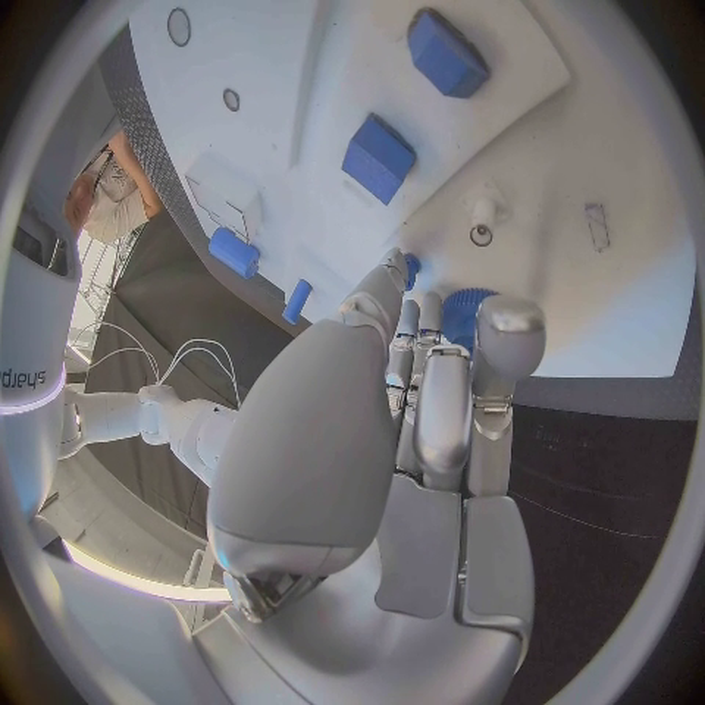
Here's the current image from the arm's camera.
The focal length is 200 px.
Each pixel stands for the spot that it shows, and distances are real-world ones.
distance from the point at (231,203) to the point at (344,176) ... 10.2 cm
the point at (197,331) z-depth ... 97.9 cm
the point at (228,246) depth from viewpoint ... 20.2 cm
